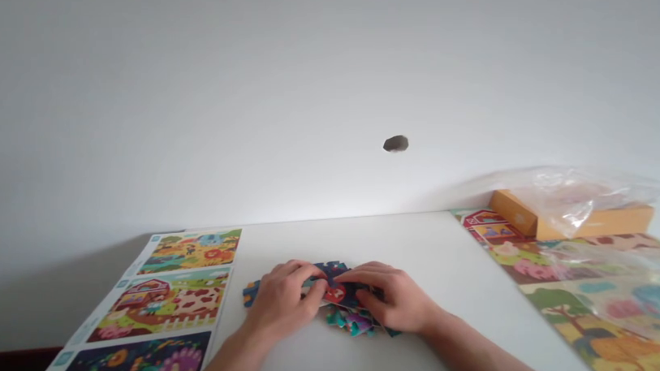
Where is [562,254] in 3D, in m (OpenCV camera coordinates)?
(0.371, 0.146, 0.385)

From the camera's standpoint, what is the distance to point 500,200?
1.664ft

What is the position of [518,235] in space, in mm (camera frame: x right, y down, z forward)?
(353, 122, 455)

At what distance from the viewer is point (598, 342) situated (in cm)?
27.7

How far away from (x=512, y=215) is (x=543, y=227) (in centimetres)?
7.1

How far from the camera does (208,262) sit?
445 mm

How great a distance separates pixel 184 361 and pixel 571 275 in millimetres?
543

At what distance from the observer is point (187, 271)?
16.88 inches

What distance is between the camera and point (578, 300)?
0.328 metres

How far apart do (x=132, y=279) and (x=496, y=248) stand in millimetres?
611

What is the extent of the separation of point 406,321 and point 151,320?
33.4 cm

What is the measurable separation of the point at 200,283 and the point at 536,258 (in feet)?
1.786

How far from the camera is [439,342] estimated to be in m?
0.264

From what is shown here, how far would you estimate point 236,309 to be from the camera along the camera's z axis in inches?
13.92

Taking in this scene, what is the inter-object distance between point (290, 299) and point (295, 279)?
2.9 cm

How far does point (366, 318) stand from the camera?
0.317 metres

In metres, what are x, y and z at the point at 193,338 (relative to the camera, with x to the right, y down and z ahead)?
(-0.169, 0.253, 0.323)

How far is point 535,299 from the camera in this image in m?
0.334
